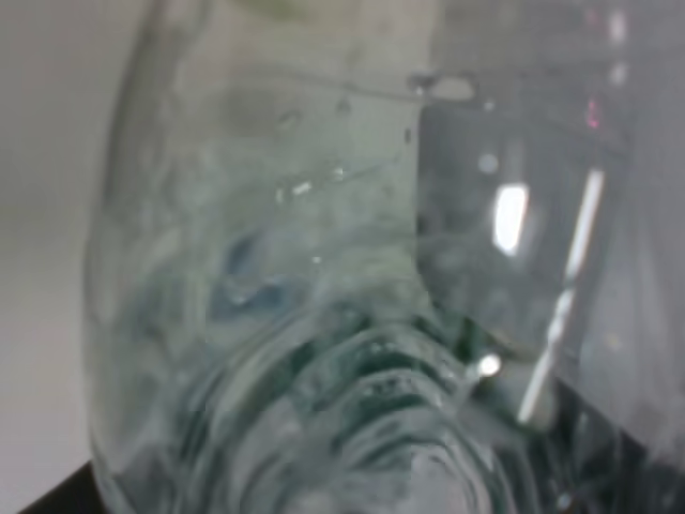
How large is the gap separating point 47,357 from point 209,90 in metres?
0.11

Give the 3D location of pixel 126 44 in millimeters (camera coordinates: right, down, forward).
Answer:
(-75, -76, 228)

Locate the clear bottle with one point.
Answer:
(301, 278)

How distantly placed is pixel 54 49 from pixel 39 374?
10.2cm

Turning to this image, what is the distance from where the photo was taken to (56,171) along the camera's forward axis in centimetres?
20.8

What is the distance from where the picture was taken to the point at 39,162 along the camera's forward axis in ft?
0.67

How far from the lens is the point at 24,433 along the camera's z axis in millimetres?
194

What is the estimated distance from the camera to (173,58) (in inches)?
9.35

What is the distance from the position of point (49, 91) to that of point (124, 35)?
36 millimetres

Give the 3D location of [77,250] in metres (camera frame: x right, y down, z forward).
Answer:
(-0.086, -0.004, 0.213)

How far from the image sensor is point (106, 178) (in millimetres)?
221

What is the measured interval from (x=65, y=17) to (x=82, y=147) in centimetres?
4.2

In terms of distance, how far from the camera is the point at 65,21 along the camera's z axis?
0.692ft

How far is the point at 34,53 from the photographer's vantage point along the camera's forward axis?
203 millimetres

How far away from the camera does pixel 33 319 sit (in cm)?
19.9

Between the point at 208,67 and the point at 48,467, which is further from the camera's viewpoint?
the point at 208,67
